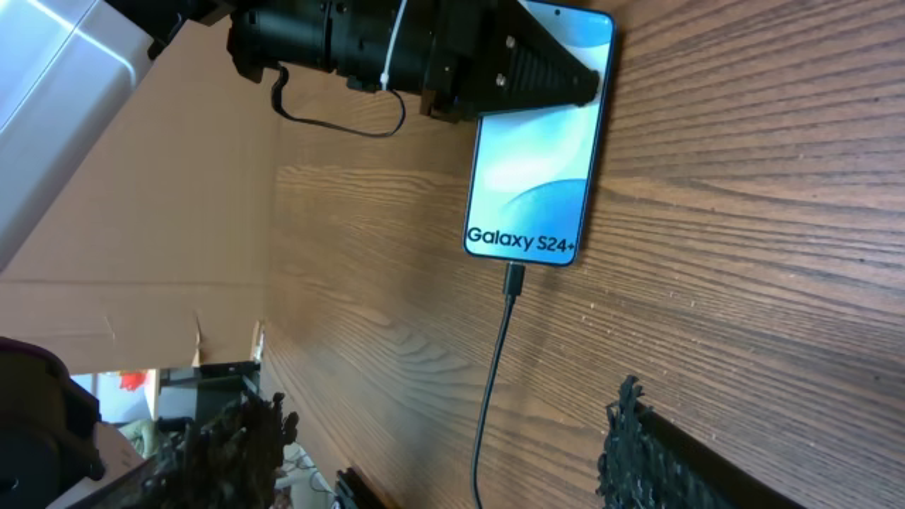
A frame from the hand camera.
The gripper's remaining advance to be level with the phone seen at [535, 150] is 9.0 inches.
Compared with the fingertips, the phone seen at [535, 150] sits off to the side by 2.2 inches to the right.
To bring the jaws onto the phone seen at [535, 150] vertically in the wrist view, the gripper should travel 0.3 inches up.
